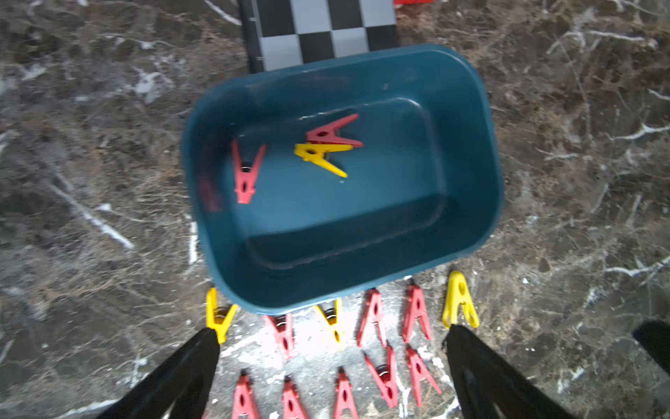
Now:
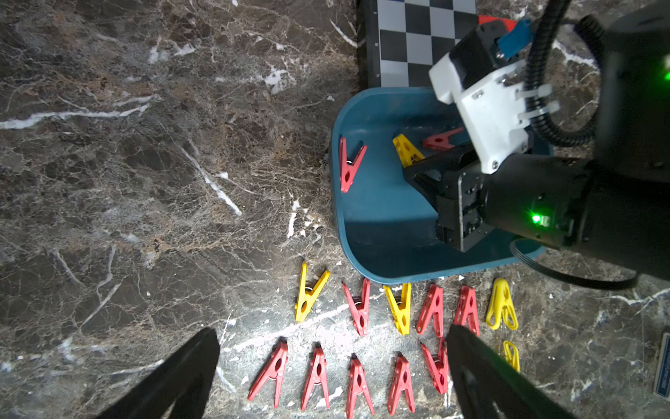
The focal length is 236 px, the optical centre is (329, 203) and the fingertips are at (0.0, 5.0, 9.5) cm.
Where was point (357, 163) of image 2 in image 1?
[256, 167]
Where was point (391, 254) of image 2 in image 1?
[314, 266]
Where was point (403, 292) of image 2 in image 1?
[335, 304]
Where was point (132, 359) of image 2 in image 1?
[40, 413]
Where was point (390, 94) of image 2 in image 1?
[248, 85]
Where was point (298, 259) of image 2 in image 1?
[207, 285]
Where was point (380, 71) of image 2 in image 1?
[261, 53]
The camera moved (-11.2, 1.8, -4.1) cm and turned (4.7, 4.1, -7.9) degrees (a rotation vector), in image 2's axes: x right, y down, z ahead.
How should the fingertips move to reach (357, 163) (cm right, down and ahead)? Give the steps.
In image 1: (256, 167)
Lens distortion: small
Corrected for the turn = (256, 167) rotated by (-4.7, -4.1, 7.9) degrees = (242, 175)
Shift in x = 242 − 357 = -115 px
Pixels from centre = 242 − 329 = -87 px
Depth = (focal length × move right − pixels from centre × move ahead) ÷ shift = (236 × (-11.2) − (-87) × (-4.1)) ÷ (-115) = (-2643.2 − 356.7) ÷ (-115) = -2999.9 ÷ (-115) = 26.1 cm
Right of the camera ≈ 3.2 cm
Down from the camera ≈ -4.2 cm
From the fingertips = (right, down, depth) − fingertips = (3.2, -4.2, 26.1) − (0.0, 5.0, 9.5) = (3.2, -9.2, 16.6) cm
Is that point where the fingertips would close? no
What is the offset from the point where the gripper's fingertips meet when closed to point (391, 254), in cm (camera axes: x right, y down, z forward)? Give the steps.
In image 1: (314, 266)
Lens distortion: small
Corrected for the turn = (314, 266) rotated by (-4.7, -4.1, 7.9) degrees = (286, 284)
Shift in x = 286 − 391 = -105 px
Pixels from centre = 286 − 329 = -43 px
Depth = (focal length × move right − pixels from centre × move ahead) ÷ shift = (236 × (-11.2) − (-43) × (-4.1)) ÷ (-105) = (-2643.2 − 176.3) ÷ (-105) = -2819.5 ÷ (-105) = 26.9 cm
Right of the camera ≈ 7.1 cm
Down from the camera ≈ 5.4 cm
From the fingertips = (right, down, depth) − fingertips = (7.1, 5.4, 26.9) − (0.0, 5.0, 9.5) = (7.1, 0.4, 17.4) cm
Is that point where the fingertips would close? no
